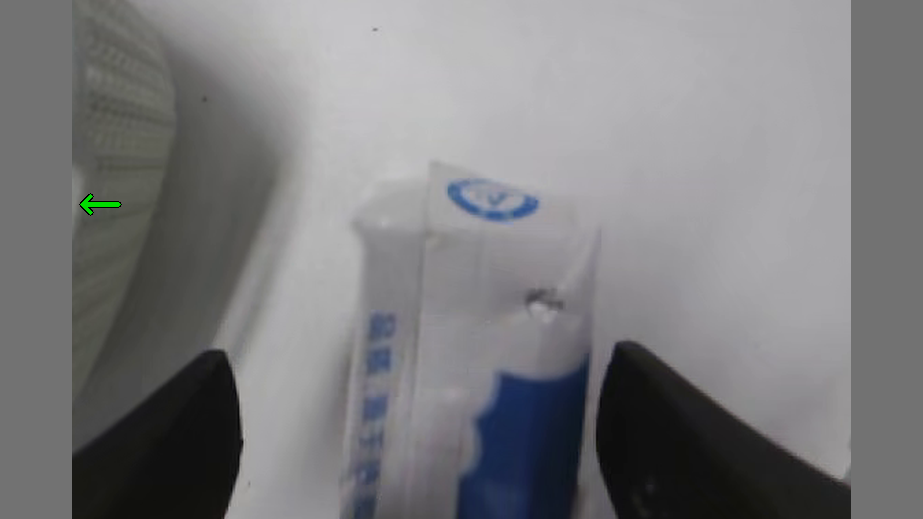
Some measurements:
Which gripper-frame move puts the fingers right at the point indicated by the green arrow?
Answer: left by 2.5 inches, up by 1.2 inches and forward by 0.8 inches
